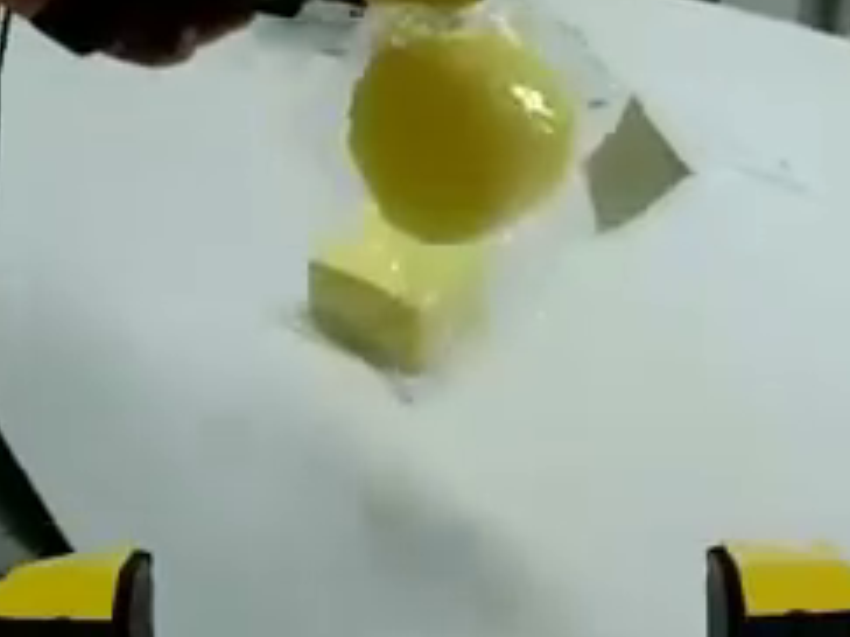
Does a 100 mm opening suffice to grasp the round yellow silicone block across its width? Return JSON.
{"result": true}

